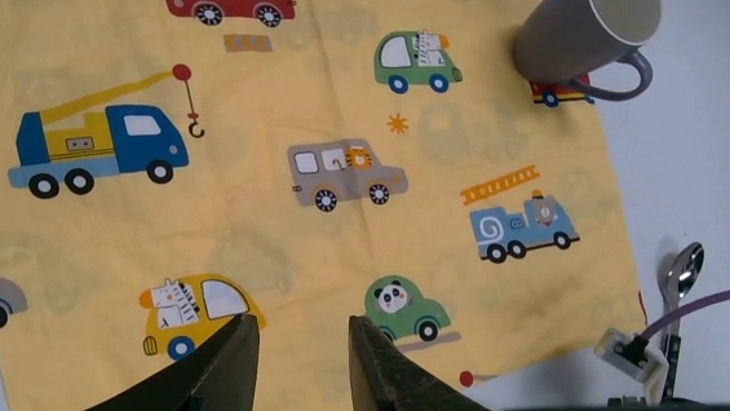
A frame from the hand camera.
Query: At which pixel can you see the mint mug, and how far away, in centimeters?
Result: There isn't a mint mug in this view.
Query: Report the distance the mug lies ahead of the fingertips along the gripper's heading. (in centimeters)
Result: 32.8 cm
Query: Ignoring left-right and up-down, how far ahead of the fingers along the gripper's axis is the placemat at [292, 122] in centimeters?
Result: 26.6 cm
